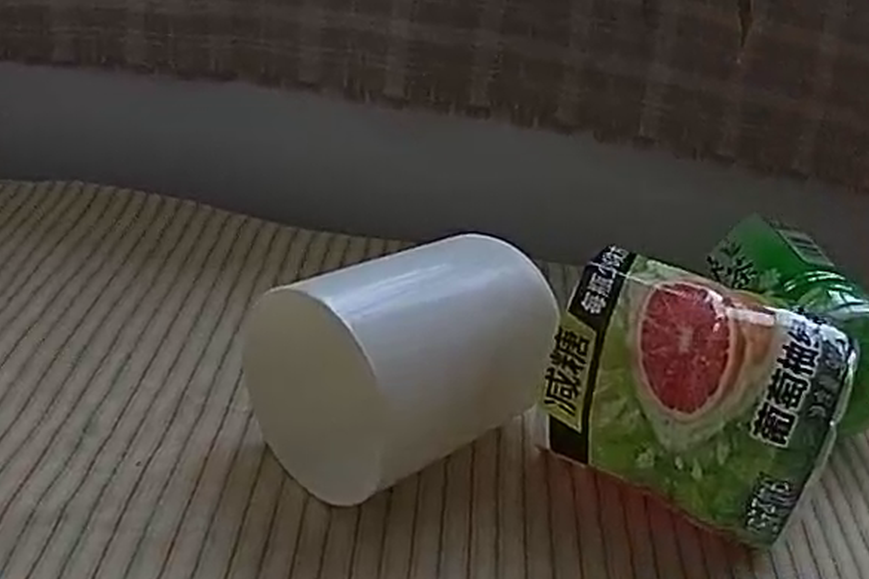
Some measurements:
**Question:** If the image were rotated 180 degrees in its own plane, which side of the grapefruit-label bottle near [700, 398] would the white plastic cup near [395, 368] be on, right or left?
[1] right [2] left
**Answer:** [1] right

**Question:** Between the grapefruit-label bottle near [700, 398] and the white plastic cup near [395, 368], which would max() with key set to pixel x return, the grapefruit-label bottle near [700, 398] or the white plastic cup near [395, 368]?
[1] the white plastic cup [2] the grapefruit-label bottle
**Answer:** [2] the grapefruit-label bottle

